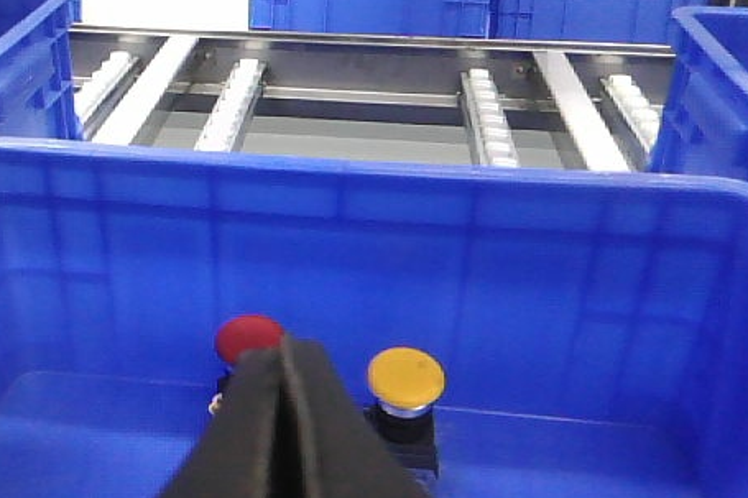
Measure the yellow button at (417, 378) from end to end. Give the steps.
Actual span ≈ 3.7 cm
Edge pixels: (369, 378), (444, 378)
Span in pixels = 444 − 369 = 75 px
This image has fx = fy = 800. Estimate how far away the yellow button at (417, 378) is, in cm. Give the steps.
Distance = focal length × actual span ÷ span in pixels = 800 × 3.7 ÷ 75 = 39.5 cm
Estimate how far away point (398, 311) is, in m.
0.45
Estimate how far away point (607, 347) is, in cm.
44.5
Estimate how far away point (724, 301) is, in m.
0.41
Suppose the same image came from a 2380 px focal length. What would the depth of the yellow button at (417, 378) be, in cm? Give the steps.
Distance = focal length × actual span ÷ span in pixels = 2380 × 3.7 ÷ 75 = 117.4 cm
